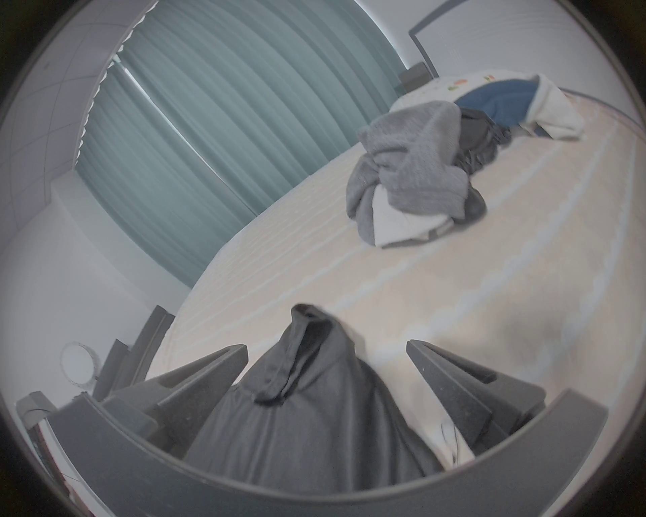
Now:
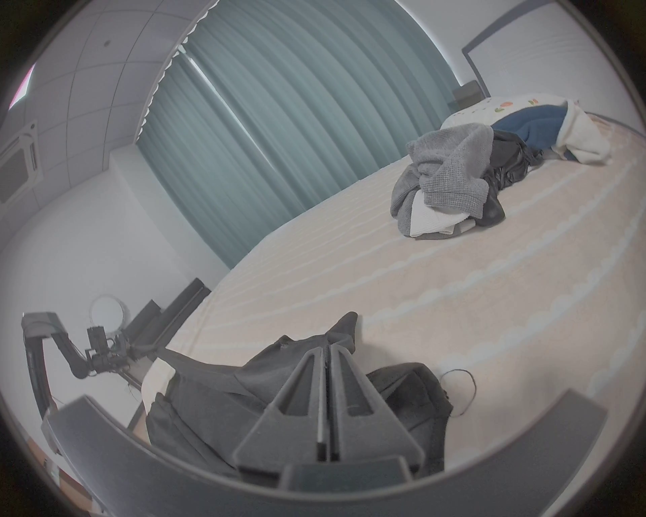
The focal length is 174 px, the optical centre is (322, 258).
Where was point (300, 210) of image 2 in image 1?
[252, 217]
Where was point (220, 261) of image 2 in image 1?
[179, 282]
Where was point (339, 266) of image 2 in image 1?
[296, 289]
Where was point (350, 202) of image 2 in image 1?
[302, 203]
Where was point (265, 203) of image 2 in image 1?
[215, 213]
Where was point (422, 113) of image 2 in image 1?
[368, 101]
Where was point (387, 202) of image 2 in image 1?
[342, 200]
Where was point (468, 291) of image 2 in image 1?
[462, 321]
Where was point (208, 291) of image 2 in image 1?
[172, 316]
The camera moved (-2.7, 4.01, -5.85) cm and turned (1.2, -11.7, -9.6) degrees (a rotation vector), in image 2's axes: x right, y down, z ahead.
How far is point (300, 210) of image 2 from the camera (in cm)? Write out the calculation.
In image 1: (252, 217)
Lens distortion: small
With the camera's turn undone = (252, 217) rotated by (-1.2, 11.7, 9.6) degrees = (298, 215)
Parallax in y = 215 - 210 = 5 px, too small to triangulate
Depth by eye: about 162.9 cm
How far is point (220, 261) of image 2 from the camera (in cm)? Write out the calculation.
In image 1: (179, 282)
Lens distortion: too large to triangulate
Depth by eye: about 229.8 cm
